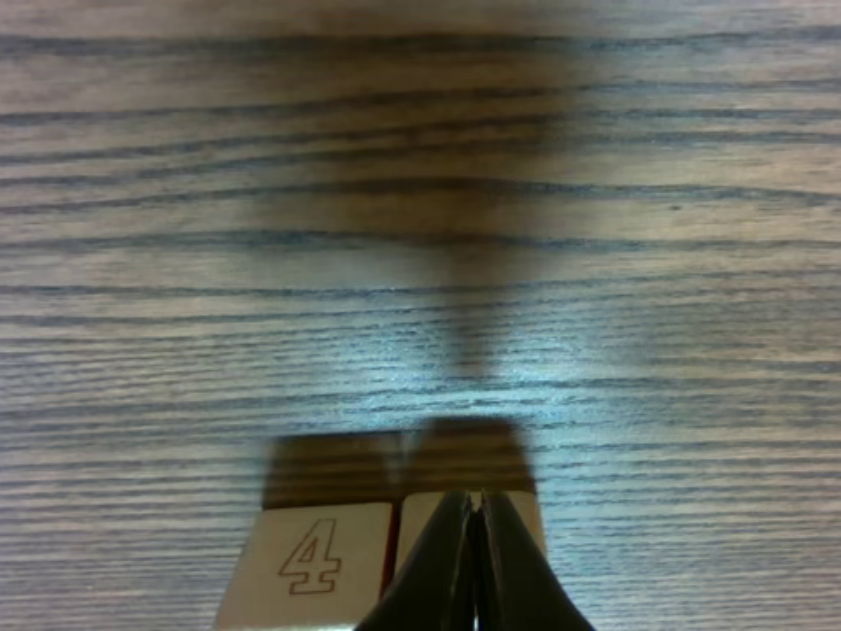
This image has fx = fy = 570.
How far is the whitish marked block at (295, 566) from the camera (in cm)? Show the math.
Physical size ≈ 2.9 cm
Endpoints: (238, 568), (385, 565)
Apparent size = √((385 - 238)² + (568 - 565)²) = 147 px
Distance = focal length × physical size / apparent size = 570 × 2.9 / 147 = 11.2 cm
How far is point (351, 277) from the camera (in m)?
0.102
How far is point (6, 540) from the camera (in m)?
0.130
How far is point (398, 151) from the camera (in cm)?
9.2
